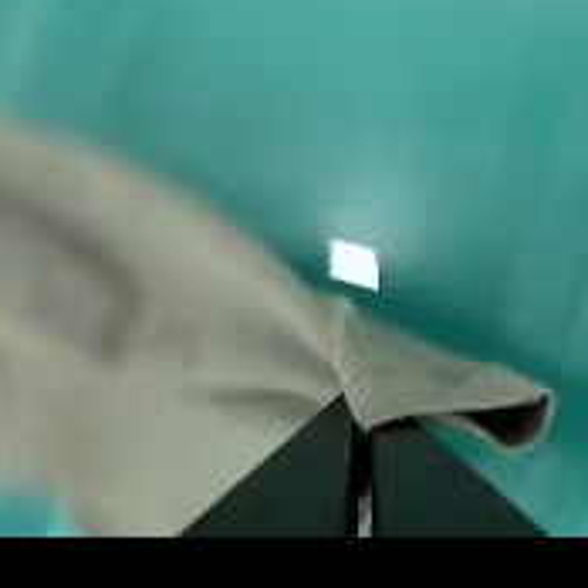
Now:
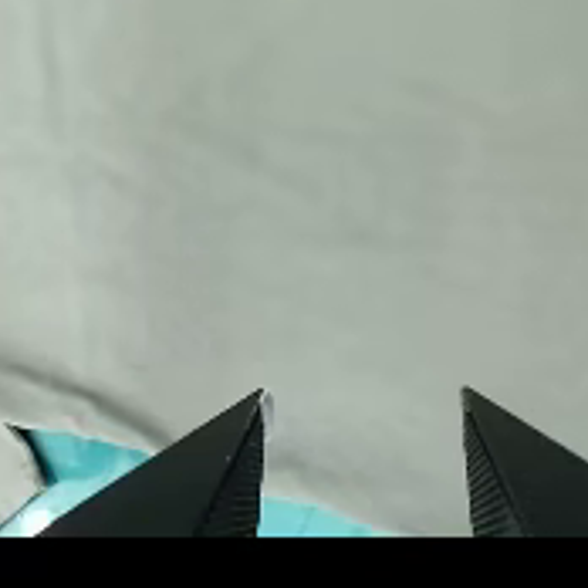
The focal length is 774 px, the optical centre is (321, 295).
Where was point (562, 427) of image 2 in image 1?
out of view
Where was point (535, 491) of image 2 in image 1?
on the gripper
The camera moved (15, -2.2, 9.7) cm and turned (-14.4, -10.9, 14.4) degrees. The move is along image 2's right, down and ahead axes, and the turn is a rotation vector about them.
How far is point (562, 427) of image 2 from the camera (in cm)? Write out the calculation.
Match in image 1: out of view, so can't triangulate
Depth by eye ≈ 31.5 cm
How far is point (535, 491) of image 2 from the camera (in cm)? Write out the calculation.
Match in image 1: it moves with the camera, so can't triangulate
Depth by eye ≈ 11.7 cm
